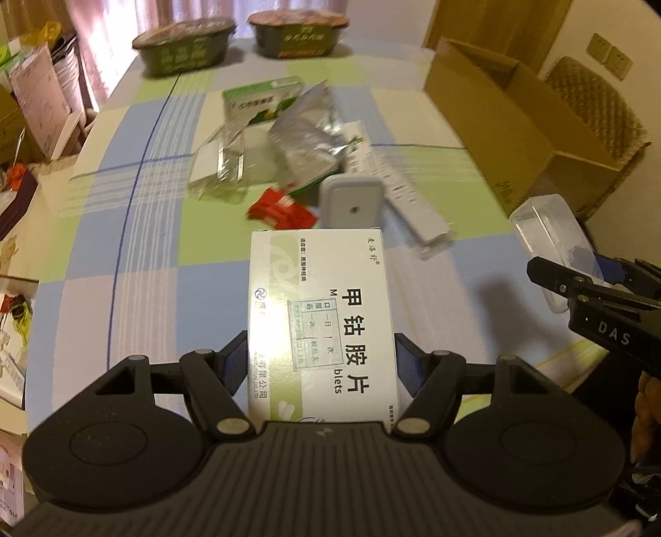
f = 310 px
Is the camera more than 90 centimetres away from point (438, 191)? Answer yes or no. no
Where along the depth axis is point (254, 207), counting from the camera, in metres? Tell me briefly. From the lens, point (254, 207) is about 0.314 metres away.
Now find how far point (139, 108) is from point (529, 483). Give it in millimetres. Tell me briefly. Point (529, 483) and point (139, 108) are 604 millimetres apart.
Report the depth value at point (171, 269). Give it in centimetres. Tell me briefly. From the viewpoint of this photo, point (171, 269) is 28.3 centimetres away.
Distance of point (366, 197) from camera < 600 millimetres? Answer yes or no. yes
